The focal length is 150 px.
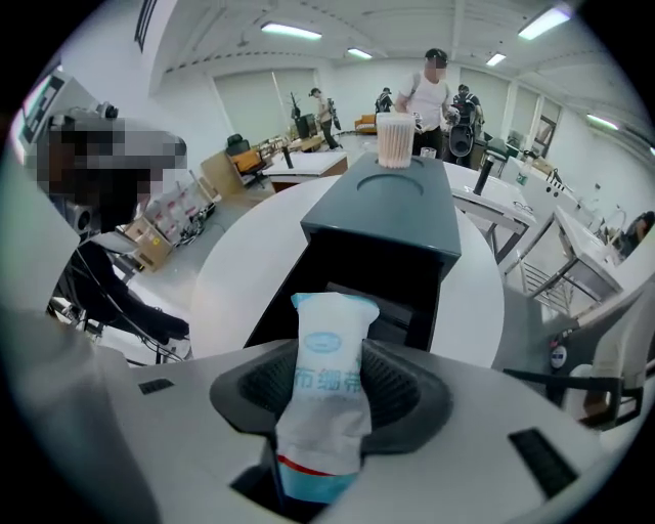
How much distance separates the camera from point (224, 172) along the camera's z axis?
8.815 feet

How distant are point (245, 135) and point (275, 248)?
4406 millimetres

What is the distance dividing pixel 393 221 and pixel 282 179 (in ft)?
4.421

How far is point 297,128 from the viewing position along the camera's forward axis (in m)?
3.602

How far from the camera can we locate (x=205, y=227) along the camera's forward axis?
2004 millimetres

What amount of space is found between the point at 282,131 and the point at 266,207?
5.123 m

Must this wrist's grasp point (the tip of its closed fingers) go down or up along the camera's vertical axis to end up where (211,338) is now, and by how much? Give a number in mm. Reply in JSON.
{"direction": "down", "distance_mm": 54}

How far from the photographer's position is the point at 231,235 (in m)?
0.315

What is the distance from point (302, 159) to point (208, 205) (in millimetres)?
2209

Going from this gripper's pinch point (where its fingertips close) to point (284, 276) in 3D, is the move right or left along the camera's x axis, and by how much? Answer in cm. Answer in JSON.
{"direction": "left", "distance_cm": 6.4}

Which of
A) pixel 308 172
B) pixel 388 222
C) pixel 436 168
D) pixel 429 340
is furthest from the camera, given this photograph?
pixel 308 172

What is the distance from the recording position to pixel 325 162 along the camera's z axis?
3.446 ft

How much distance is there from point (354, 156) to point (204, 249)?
3671 mm

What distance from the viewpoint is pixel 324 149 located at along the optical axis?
395.6 centimetres

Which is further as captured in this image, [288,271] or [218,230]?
[218,230]

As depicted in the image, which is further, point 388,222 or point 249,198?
point 249,198

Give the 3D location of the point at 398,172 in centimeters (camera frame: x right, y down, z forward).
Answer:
(10.2, -14.1, 20.4)

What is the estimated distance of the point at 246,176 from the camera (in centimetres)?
315.0

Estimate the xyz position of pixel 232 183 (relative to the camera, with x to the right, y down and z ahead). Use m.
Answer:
(-2.211, -1.846, 2.935)

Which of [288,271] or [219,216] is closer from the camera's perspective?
[288,271]

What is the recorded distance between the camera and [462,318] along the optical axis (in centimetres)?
14.4

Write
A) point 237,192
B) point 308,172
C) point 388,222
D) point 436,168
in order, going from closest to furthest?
1. point 388,222
2. point 436,168
3. point 308,172
4. point 237,192

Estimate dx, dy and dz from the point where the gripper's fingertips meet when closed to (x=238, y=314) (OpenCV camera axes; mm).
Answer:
(-128, 19, 97)

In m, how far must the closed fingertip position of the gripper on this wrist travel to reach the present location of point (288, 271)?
0.148

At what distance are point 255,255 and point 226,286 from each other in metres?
0.074

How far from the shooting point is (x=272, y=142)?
3.396 metres

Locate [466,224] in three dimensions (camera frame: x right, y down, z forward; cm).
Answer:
(23.4, -7.1, 21.6)
